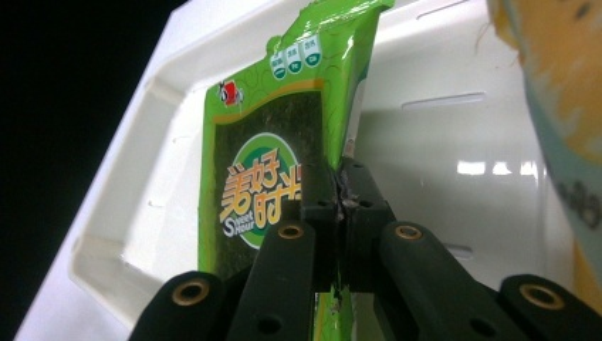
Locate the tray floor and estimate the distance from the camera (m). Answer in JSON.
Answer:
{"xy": [439, 142], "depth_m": 0.130}

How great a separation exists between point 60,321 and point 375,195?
377mm

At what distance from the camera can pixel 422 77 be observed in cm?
14.7

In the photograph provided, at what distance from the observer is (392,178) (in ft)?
0.45

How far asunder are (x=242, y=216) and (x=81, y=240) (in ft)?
0.66

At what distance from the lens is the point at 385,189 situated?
13.7 centimetres

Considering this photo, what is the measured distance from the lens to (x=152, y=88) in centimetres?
30.5

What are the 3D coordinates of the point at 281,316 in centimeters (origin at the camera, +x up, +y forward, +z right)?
(-2.4, 5.0, -0.3)

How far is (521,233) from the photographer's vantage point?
9.9cm

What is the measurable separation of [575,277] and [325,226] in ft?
0.25

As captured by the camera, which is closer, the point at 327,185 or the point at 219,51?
the point at 327,185

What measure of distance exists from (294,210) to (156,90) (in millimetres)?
277

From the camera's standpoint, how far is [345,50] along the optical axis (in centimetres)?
10.3

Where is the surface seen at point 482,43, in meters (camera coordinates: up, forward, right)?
(0.056, 0.134, 0.079)

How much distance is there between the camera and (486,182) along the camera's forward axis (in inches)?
4.42

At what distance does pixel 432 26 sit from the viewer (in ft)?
0.51

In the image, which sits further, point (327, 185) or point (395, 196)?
point (395, 196)

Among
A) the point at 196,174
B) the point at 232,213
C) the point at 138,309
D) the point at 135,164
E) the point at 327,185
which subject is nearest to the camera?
the point at 327,185

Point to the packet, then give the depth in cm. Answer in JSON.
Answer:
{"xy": [256, 176], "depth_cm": 13.3}
